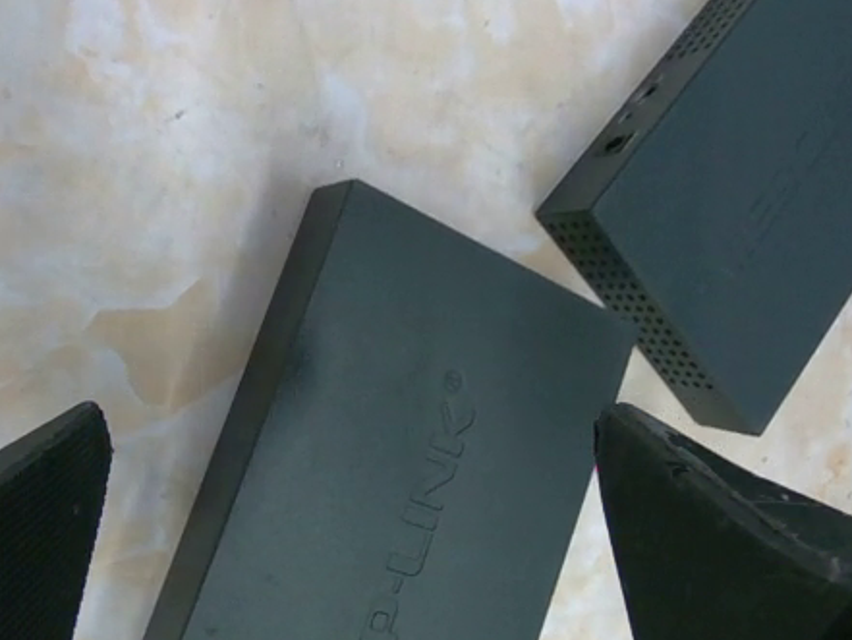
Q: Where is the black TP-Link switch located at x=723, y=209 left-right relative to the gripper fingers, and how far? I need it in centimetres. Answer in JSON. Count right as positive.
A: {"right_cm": 11.2}
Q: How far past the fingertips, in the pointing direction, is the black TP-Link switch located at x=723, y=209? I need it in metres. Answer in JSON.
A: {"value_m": 0.107}
